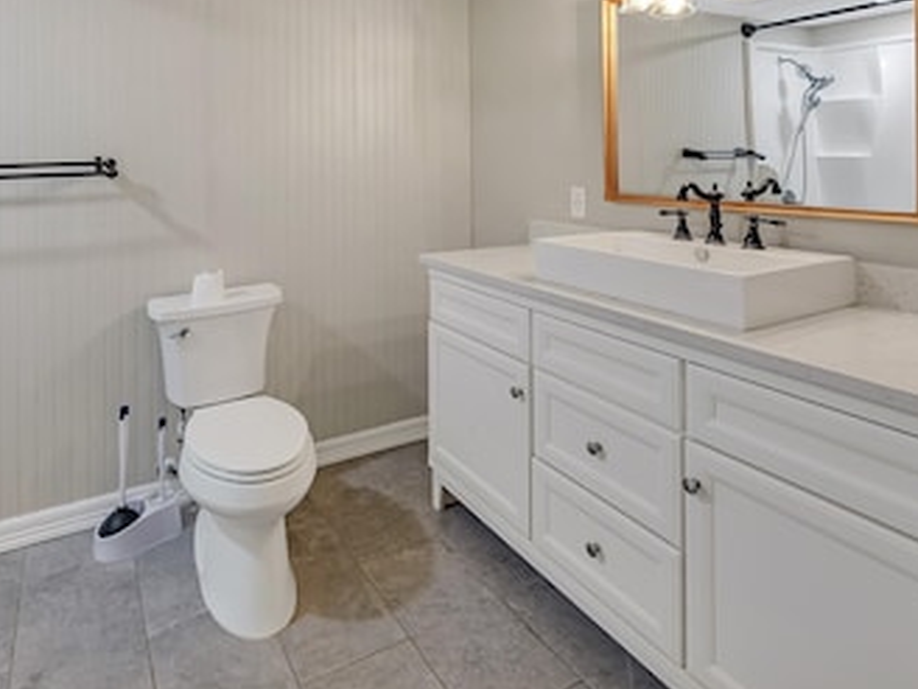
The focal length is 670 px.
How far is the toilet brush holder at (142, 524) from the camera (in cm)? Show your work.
Endpoints: (91, 544), (188, 504)
True size ≈ 34.2 cm
Apparent size = √((188 - 91)² + (544 - 504)²) = 105 px
Depth = focal length × true size / apparent size = 670 × 34.2 / 105 = 218.2 cm
